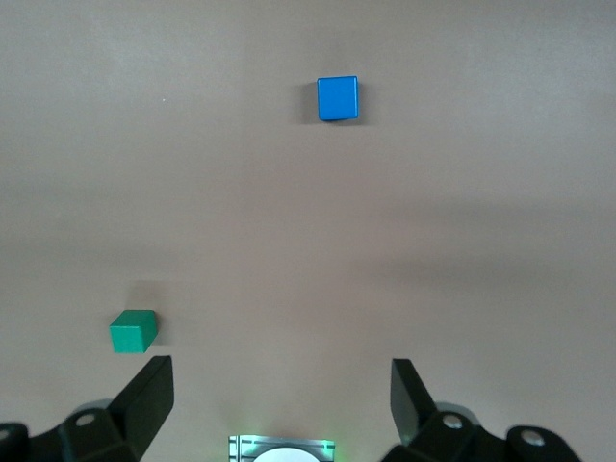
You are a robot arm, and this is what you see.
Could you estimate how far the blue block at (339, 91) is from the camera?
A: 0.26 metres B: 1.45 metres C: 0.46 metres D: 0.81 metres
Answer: C
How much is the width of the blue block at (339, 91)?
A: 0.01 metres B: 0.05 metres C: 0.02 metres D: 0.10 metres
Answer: B
